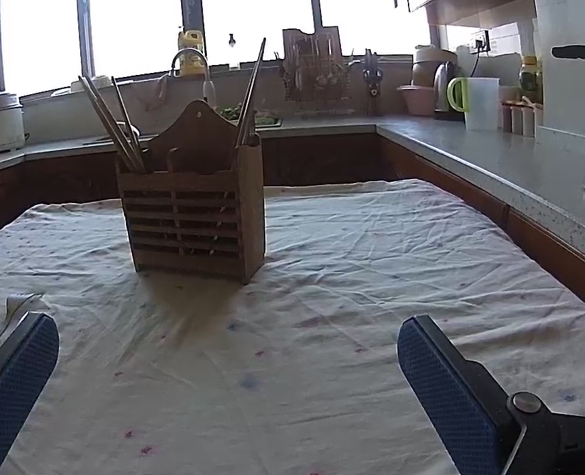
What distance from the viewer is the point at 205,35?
6.344 ft

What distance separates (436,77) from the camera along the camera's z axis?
1.444m

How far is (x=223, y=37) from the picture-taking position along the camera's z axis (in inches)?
76.27

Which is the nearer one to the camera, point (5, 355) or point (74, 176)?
point (5, 355)

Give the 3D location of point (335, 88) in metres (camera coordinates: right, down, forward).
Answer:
(0.200, -0.639, 1.696)

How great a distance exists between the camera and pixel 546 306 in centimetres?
31.4

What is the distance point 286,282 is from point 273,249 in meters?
0.088

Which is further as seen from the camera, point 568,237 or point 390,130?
point 390,130

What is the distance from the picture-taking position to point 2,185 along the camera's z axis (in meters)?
1.285

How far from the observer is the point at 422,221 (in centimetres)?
55.1

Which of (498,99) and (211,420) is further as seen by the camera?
(498,99)

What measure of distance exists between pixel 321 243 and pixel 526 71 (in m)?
1.078

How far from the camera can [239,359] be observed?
0.961 ft

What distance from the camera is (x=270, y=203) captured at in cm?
67.9

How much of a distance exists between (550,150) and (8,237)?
3.486 ft

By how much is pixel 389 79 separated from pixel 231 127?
1.525m

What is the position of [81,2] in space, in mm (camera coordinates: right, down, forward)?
(-1175, -1350, 1835)
